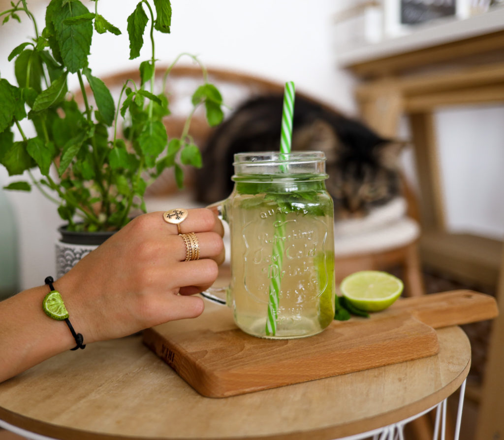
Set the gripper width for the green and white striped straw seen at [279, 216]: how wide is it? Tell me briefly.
Somewhere near 0.006 m.

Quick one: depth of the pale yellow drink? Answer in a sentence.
Its depth is about 0.541 m.

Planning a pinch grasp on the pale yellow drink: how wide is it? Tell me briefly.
About 0.074 m across.

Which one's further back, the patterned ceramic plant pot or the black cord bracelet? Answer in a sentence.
My answer is the patterned ceramic plant pot.

